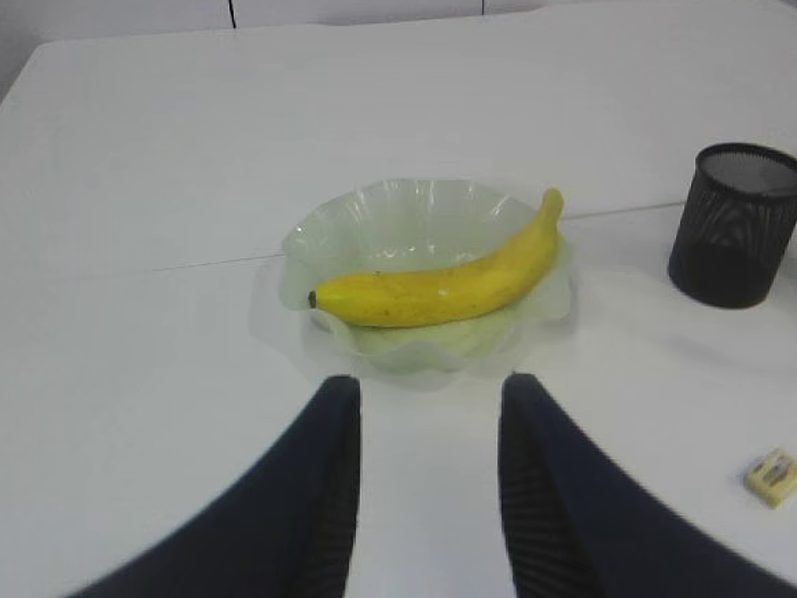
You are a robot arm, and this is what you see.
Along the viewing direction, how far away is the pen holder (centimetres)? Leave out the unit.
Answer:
50
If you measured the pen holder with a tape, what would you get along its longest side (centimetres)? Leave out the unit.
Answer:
13
